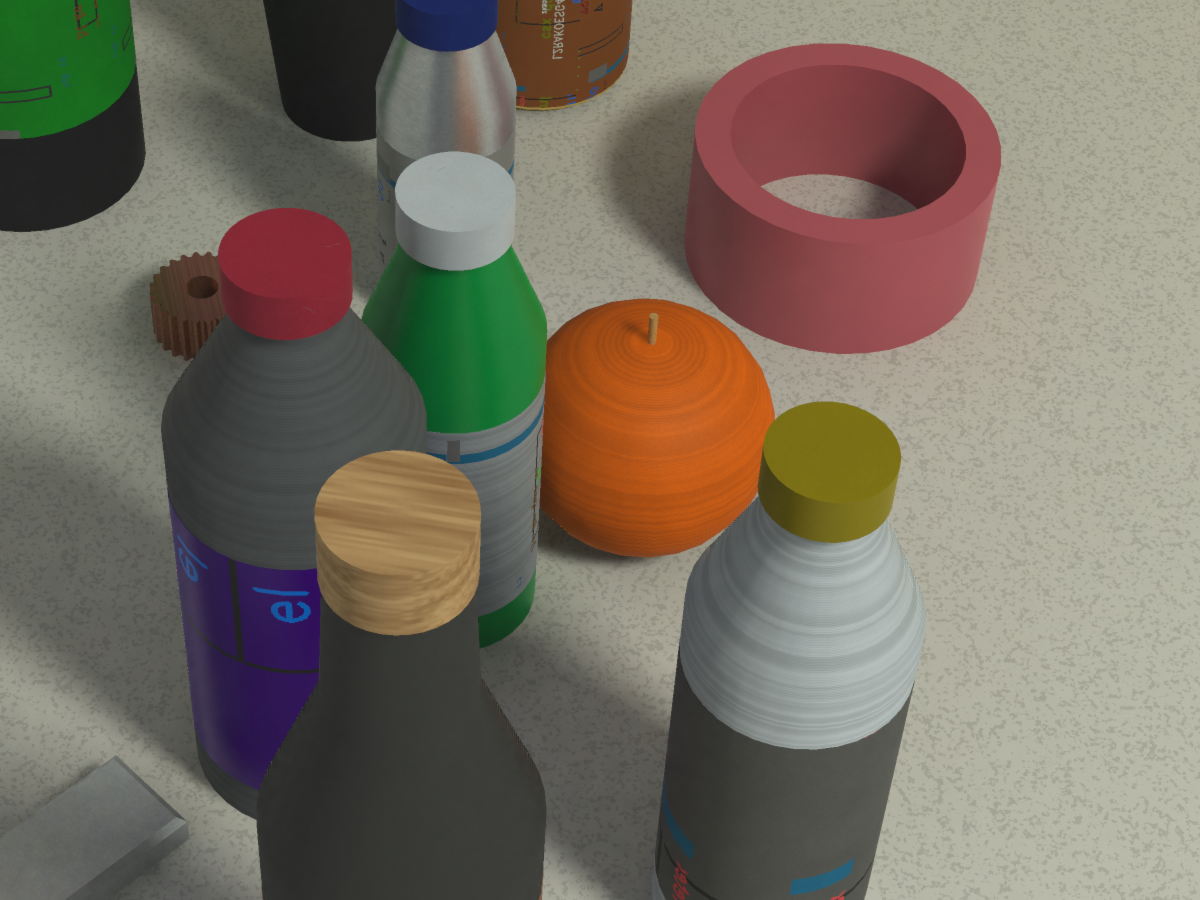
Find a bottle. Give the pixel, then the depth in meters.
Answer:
[472, 358], 0.650 meters

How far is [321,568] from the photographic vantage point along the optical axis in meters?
0.46

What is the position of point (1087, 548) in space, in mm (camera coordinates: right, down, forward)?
(147, 30, 771)

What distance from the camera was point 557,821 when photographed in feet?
2.28

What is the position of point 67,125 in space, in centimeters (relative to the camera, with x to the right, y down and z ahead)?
(-17.0, -10.4, 81.7)

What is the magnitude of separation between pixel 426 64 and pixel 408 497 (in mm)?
306

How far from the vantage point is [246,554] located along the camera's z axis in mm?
608

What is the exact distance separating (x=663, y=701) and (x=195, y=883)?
141mm

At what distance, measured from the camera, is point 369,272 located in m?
0.84

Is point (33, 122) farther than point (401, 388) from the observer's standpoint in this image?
Yes

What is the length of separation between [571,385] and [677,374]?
0.03 metres

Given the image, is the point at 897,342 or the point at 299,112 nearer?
the point at 897,342

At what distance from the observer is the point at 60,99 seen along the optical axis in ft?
2.65

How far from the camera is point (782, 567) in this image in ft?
1.85

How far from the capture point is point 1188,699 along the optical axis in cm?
73.4

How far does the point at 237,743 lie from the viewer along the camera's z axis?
66.8 cm

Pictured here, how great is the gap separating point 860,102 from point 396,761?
1.398 feet

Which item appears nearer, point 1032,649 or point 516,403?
point 516,403
